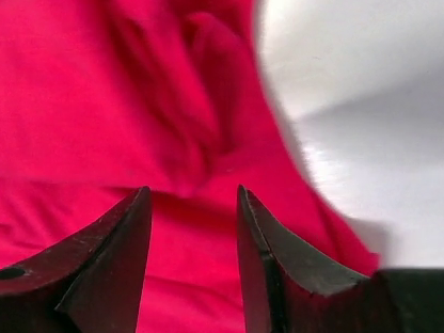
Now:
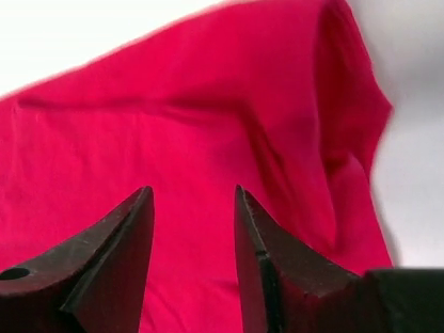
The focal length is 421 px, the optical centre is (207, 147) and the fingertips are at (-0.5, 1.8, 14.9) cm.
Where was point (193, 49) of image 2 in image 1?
out of view
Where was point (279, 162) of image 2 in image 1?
[138, 34]
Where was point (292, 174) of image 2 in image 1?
[157, 49]
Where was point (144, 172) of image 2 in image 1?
[21, 65]
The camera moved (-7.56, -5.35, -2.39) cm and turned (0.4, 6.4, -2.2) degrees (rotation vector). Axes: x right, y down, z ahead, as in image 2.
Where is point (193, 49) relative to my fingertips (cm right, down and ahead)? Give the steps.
Match in image 1: out of view, so can't triangulate
Depth by eye ≈ 19.3 cm
Right of the camera = (x - centre x) · depth / focal length = (193 - 207) · 19.3 / 421 = -0.6 cm
Down from the camera = (y - centre y) · depth / focal length = (49 - 147) · 19.3 / 421 = -4.5 cm
From the fingertips = (right, down, depth) - fingertips = (-0.6, -4.5, 19.3) - (-0.5, 1.8, 14.9) = (-0.1, -6.3, 4.4) cm
Between the fingers? no
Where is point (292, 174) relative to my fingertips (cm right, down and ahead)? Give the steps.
Match in image 1: (157, 49)
Lens distortion: small
Without the rotation = (157, 49) rotated by (-0.4, -6.4, 2.2) degrees = (112, 47)
Disparity in x = 112 - 292 = -180 px
Pixels from centre = 112 - 207 = -95 px
Depth = (focal length · move right - pixels from centre · move ahead) / disparity = (421 · (-7.56) - (-95) · (-2.39)) / (-180) = (-3182.76 - 227.05) / (-180) = -3409.81 / (-180) = 18.9 cm
Right of the camera = (x - centre x) · depth / focal length = (292 - 207) · 18.9 / 421 = 3.8 cm
Down from the camera = (y - centre y) · depth / focal length = (174 - 147) · 18.9 / 421 = 1.2 cm
From the fingertips = (right, down, depth) - fingertips = (3.8, 1.2, 18.9) - (-0.5, 1.8, 14.9) = (4.3, -0.6, 4.0) cm
Between the fingers? no
